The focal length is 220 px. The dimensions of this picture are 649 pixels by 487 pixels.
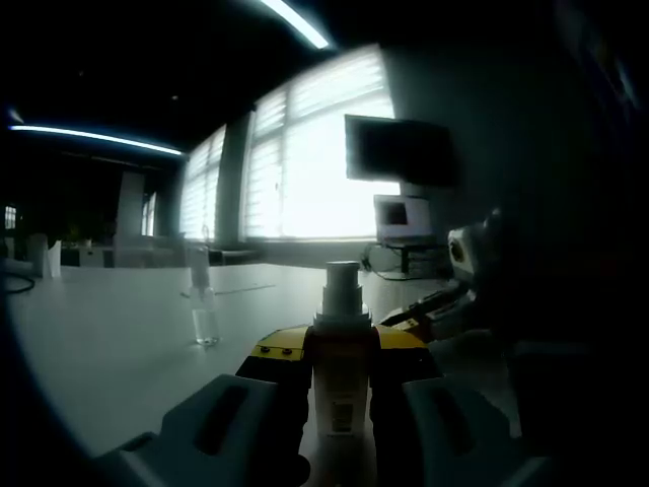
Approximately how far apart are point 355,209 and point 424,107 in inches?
35.41

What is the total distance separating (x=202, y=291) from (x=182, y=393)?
0.433ft

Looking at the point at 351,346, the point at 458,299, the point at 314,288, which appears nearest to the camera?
the point at 351,346

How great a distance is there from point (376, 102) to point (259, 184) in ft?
4.630

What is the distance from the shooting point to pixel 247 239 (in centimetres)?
221.6

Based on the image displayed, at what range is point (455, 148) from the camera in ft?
3.288

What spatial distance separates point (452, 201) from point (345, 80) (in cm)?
147.0

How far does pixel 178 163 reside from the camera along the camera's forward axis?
367.8 cm

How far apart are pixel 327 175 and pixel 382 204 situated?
29.41 inches

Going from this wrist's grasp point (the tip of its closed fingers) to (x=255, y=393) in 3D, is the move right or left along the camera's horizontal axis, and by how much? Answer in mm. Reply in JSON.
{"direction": "left", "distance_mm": 19}

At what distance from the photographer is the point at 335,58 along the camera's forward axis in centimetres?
168.3

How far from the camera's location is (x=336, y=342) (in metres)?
0.091

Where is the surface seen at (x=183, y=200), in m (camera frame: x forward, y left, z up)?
(3.424, 2.617, 0.668)

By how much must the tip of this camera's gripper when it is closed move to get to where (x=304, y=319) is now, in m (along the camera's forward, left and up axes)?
(0.217, 0.027, -0.088)

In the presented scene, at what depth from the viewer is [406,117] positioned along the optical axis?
123.1 cm

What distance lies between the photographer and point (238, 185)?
2.355 meters

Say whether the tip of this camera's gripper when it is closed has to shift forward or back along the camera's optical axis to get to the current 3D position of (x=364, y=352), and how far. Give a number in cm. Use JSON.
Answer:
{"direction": "back", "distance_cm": 3.7}

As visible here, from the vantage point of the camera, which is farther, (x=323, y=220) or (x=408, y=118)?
(x=323, y=220)

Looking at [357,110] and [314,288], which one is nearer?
[314,288]

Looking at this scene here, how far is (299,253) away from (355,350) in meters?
1.724

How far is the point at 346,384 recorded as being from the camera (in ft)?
0.297

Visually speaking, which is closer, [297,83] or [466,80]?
[466,80]

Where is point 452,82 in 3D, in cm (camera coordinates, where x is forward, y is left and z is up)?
(100.0, -90.5, 106.1)

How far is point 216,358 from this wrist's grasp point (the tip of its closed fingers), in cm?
15.2

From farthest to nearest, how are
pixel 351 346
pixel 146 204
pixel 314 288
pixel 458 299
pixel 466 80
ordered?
pixel 146 204
pixel 466 80
pixel 314 288
pixel 458 299
pixel 351 346

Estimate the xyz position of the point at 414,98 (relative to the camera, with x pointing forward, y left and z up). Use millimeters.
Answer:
(1186, -642, 955)

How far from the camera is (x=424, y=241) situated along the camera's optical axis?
40.60 inches
